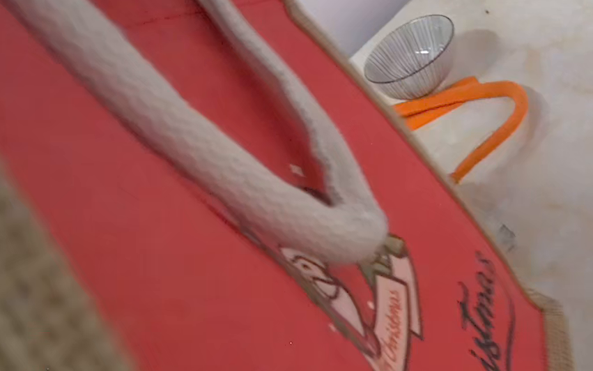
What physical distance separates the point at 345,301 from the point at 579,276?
10.62 inches

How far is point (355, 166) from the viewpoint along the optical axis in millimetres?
151

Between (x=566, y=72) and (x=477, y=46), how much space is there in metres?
0.148

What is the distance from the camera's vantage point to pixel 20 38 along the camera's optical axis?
0.088 meters

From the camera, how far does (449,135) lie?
19.76 inches

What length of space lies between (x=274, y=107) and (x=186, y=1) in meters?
0.037

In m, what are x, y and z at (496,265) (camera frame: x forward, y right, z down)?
(0.208, 0.096, 0.035)

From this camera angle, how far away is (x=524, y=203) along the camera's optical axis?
0.379 m

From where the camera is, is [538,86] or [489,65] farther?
[489,65]

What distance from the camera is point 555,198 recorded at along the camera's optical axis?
36.1cm

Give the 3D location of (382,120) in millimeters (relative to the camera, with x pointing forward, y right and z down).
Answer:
(204, 39, -26)

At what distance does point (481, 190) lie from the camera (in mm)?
420

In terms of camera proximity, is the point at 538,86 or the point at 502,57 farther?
the point at 502,57

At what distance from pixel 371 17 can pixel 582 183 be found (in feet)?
1.777

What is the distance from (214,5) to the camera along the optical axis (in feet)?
0.525

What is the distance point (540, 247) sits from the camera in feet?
1.122

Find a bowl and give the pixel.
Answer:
(410, 54)
